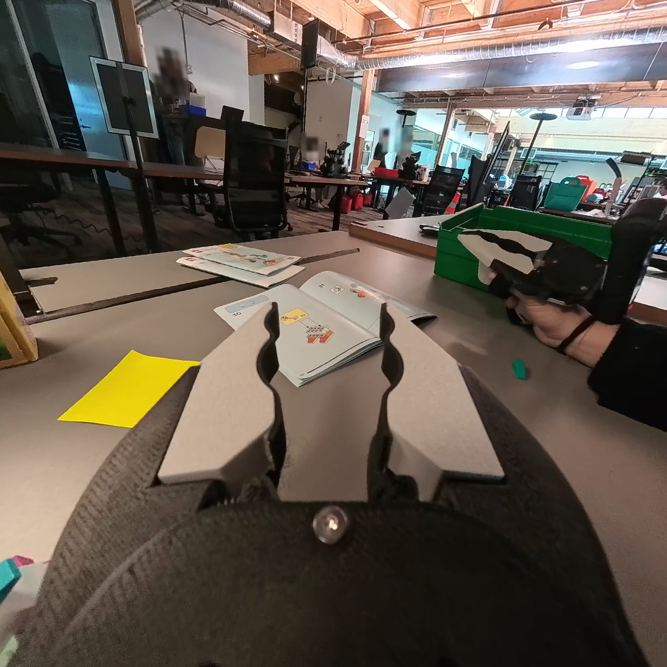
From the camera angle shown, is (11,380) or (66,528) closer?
(66,528)

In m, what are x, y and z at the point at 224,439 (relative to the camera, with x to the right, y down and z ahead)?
(-0.027, 0.026, 0.069)

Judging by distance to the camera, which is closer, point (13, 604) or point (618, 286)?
point (13, 604)

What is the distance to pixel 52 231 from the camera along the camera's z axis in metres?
2.125

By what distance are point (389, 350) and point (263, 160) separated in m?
2.206

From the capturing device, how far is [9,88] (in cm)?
371.1

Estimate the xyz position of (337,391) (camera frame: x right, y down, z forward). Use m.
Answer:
(0.003, 0.051, 0.246)

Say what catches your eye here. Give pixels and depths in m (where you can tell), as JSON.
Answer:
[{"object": "yellow box", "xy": [14, 324], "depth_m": 0.216}, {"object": "yellow sheet", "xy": [130, 389], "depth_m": 0.220}, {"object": "small green brick", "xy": [519, 369], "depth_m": 0.298}, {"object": "grey table", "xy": [564, 434], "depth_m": 0.231}, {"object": "green bin", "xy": [524, 227]}, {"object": "open instruction booklet", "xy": [324, 324], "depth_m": 0.326}]

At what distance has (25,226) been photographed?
1959 mm

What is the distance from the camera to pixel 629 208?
0.249 metres

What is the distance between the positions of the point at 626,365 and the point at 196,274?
1.774 ft

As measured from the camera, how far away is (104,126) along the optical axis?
4709mm

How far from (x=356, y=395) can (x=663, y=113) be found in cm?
784.5

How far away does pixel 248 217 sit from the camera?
204.8cm

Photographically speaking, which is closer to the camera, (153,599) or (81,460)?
(153,599)

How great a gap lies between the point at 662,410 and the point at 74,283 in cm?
65.4

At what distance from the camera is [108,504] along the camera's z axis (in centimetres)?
5.6

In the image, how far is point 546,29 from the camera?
3.998 meters
